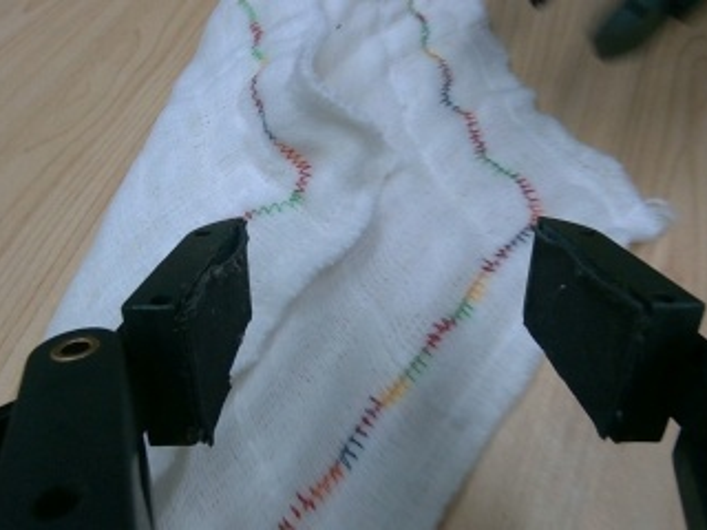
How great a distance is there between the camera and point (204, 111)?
17.6 cm

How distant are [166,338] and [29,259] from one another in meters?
0.123

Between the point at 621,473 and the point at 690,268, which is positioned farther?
the point at 690,268

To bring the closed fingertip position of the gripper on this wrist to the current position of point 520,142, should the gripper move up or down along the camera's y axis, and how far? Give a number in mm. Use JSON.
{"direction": "up", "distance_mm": 48}

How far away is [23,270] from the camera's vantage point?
0.530 ft

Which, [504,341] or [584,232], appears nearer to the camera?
[584,232]

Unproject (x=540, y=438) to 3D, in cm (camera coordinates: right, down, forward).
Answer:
(5.1, 4.7, 12.9)

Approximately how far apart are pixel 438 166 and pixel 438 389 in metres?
0.080

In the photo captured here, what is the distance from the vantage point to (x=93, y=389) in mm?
65

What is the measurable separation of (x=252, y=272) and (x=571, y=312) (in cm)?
9.4

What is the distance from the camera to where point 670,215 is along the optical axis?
0.161m

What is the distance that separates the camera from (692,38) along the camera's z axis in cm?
20.2

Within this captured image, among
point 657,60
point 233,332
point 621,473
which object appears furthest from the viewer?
point 657,60

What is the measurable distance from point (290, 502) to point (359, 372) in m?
0.039

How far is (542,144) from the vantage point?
0.580 ft

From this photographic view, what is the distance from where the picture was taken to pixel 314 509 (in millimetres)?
123

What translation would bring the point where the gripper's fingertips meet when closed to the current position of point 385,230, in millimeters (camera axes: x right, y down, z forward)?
(0, -13, 49)

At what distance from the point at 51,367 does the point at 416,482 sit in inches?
3.65

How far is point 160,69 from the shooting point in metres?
0.207

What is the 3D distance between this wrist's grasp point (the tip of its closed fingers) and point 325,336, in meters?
0.043

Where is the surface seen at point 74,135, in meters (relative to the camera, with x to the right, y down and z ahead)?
(-0.111, -0.051, 0.190)

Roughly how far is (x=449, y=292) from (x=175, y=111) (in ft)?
0.396

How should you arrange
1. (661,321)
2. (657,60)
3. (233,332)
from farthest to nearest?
1. (657,60)
2. (233,332)
3. (661,321)

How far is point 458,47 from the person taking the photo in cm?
20.5

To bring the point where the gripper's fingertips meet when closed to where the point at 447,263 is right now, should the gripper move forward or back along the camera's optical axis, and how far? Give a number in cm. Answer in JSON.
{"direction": "forward", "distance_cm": 4.3}

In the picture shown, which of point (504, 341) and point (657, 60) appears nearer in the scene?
point (504, 341)

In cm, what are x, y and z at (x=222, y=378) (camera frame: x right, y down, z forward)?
(-2.4, 2.0, 8.6)
